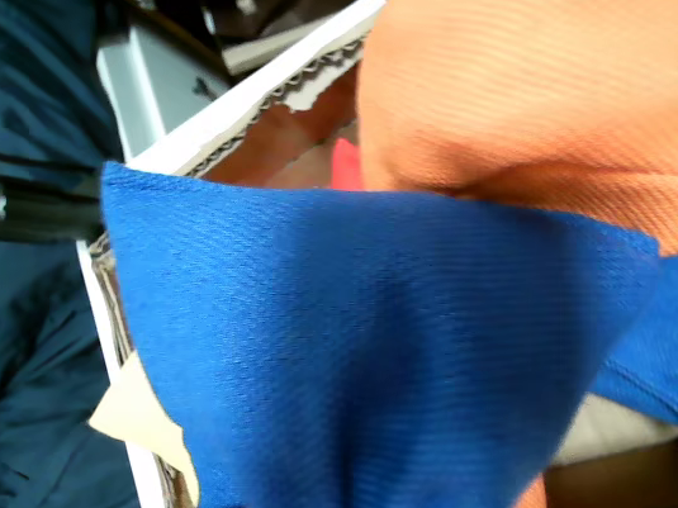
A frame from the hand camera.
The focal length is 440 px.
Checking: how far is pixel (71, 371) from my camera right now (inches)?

roughly 15.9 inches

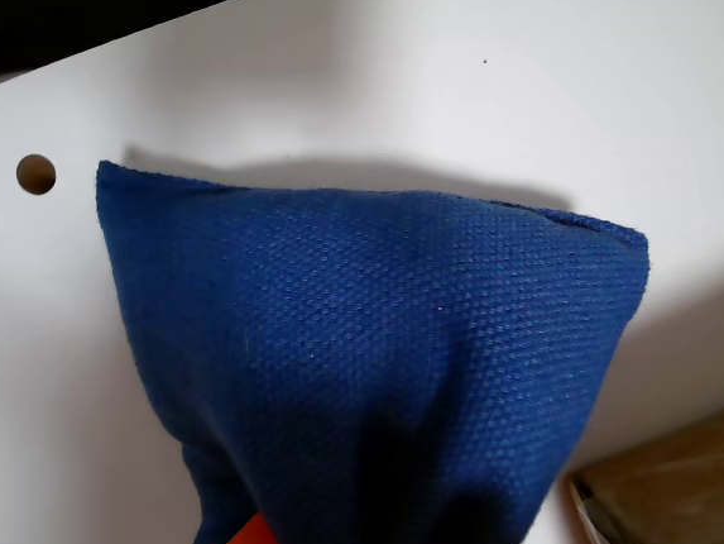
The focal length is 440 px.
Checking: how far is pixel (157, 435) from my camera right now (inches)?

roughly 3.6 inches

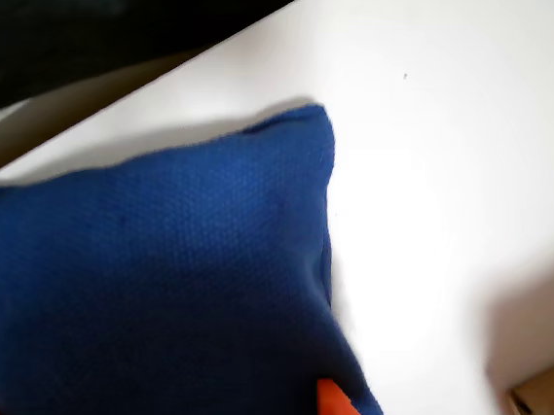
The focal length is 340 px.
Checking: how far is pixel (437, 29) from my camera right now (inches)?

roughly 3.1 inches

